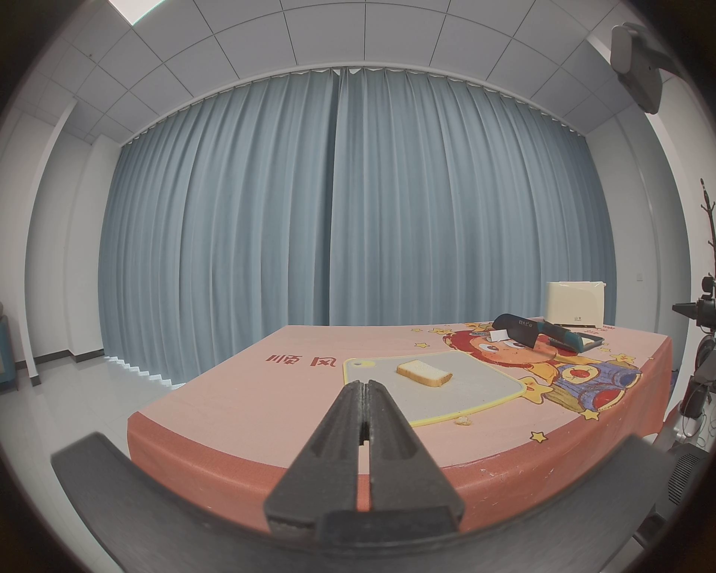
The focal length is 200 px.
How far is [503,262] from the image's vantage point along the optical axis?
1.192m

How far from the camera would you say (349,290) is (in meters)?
1.197

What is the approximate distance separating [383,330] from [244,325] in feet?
3.463

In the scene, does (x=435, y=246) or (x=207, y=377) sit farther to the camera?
(x=435, y=246)

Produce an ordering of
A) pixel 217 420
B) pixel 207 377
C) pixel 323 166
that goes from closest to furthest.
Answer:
1. pixel 217 420
2. pixel 207 377
3. pixel 323 166

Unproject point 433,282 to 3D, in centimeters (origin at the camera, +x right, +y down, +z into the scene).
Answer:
(47.9, -2.7, 118.2)

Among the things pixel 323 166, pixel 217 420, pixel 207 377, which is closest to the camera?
pixel 217 420

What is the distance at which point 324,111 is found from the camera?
1.164 metres

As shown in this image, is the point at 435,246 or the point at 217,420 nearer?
the point at 217,420

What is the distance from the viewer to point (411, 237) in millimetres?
1184

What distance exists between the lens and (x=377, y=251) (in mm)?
1192

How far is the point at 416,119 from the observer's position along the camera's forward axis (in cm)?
118.2

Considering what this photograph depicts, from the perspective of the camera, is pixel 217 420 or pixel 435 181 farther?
pixel 435 181

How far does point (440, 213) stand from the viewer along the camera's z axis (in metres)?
1.184

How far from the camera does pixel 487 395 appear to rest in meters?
0.213

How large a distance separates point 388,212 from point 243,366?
114.5 centimetres

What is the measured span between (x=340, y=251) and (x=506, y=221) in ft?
4.072

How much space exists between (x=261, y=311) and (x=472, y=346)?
1.195 meters

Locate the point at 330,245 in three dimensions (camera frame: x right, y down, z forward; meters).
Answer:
(-0.165, -0.245, 1.141)

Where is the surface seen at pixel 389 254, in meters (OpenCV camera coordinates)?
(0.198, -0.195, 1.188)

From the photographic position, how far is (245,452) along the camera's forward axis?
129 millimetres

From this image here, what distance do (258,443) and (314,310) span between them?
1.028 m

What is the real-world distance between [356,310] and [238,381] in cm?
94.6
